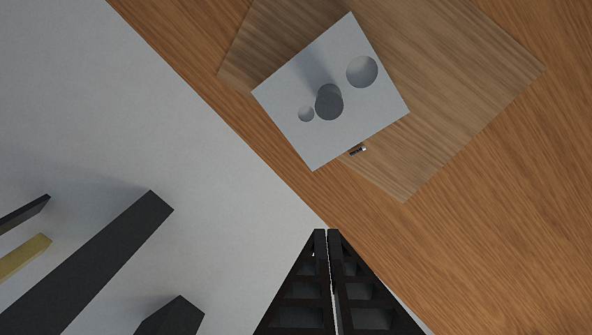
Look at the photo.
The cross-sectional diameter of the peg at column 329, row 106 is 34 mm.
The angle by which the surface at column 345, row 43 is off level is 0 deg.
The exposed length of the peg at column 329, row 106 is 68 mm.
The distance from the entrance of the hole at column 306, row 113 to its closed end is 7 mm.
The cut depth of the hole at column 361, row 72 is 15 mm.
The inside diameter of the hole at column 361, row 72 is 42 mm.
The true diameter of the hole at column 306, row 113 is 25 mm.
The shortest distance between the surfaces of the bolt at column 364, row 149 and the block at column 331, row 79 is 18 mm.
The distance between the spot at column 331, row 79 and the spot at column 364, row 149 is 127 mm.
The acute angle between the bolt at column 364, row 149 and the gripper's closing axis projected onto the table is 32 deg.
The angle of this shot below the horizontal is 64 deg.
